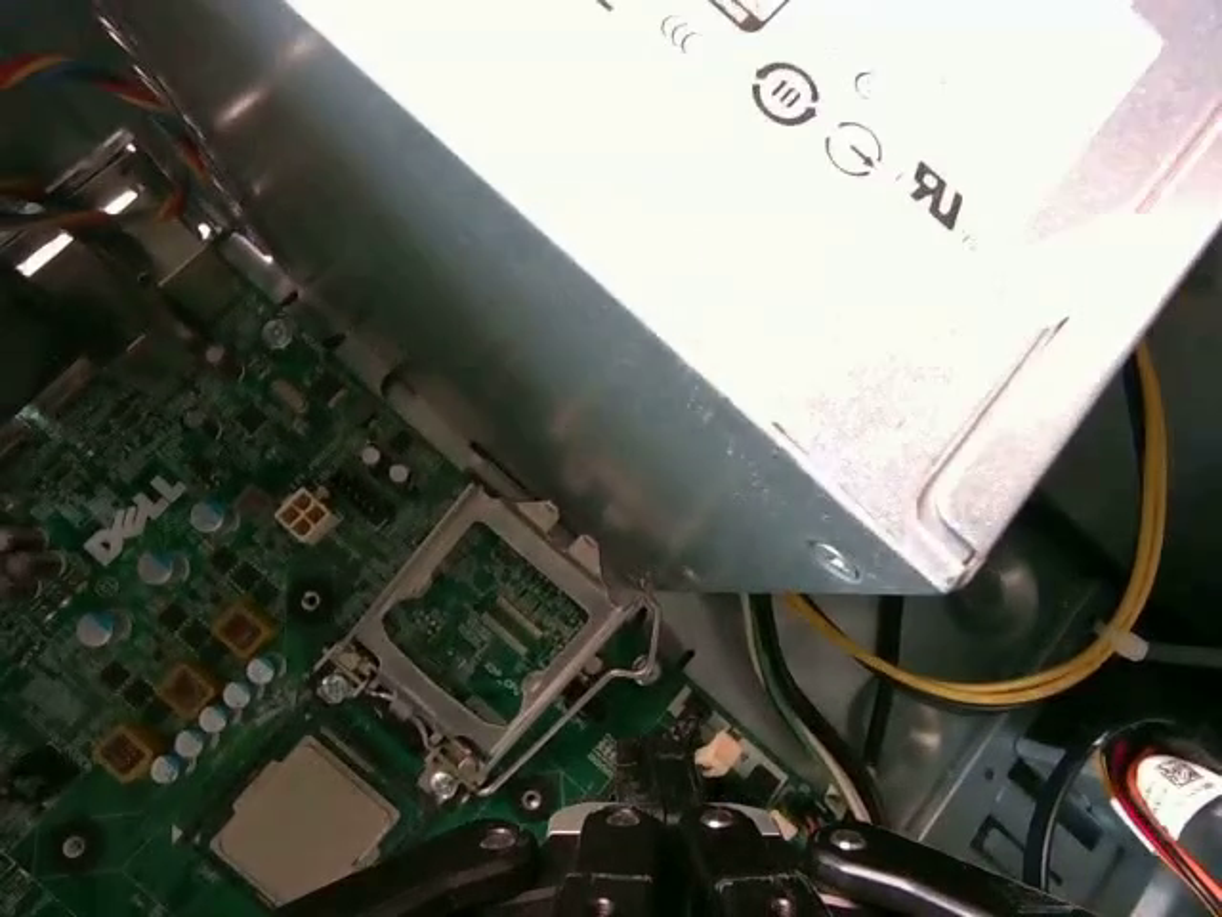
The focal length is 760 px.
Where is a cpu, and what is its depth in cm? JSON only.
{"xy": [308, 824], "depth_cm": 17.8}
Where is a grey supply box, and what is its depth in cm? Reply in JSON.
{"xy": [764, 287], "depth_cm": 6.8}
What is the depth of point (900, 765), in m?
0.216
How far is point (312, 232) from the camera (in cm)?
14.7
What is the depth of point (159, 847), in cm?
17.7
